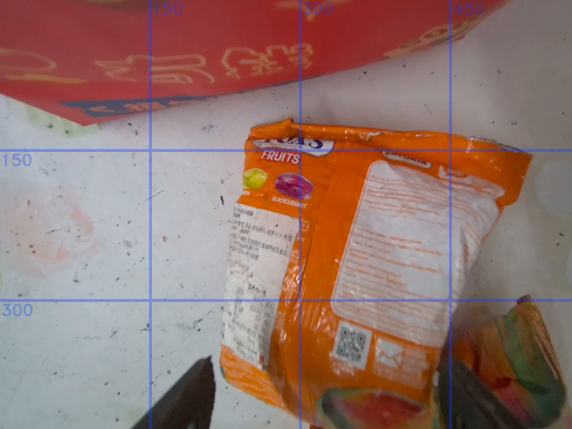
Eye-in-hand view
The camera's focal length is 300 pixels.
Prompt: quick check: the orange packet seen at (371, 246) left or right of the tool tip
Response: right

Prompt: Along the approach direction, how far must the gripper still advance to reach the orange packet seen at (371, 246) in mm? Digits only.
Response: 34

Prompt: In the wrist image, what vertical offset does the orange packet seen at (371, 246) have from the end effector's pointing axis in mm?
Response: 23 up

